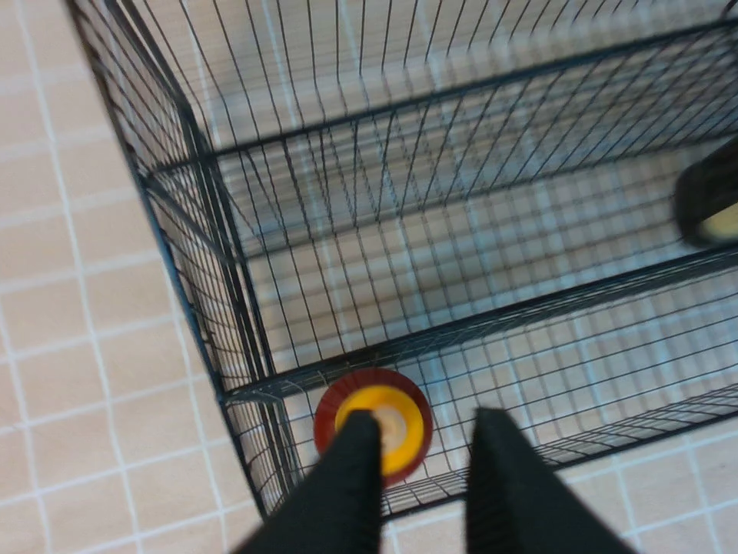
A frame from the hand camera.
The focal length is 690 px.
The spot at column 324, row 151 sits 42 cm from the camera.
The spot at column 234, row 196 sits 42 cm from the camera.
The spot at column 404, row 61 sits 43 cm from the camera.
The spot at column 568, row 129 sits 43 cm from the camera.
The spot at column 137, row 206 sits 42 cm from the camera.
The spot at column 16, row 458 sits 41 cm from the camera.
